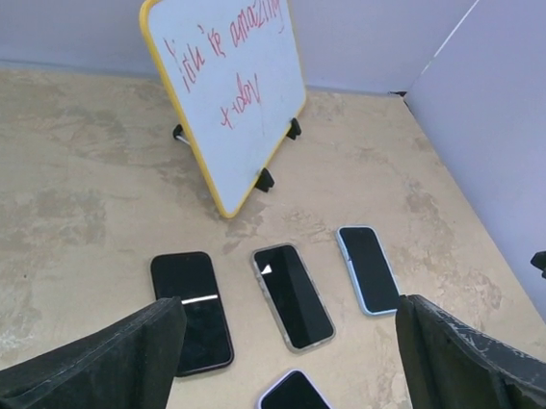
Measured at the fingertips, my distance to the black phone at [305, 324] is 414 millimetres.
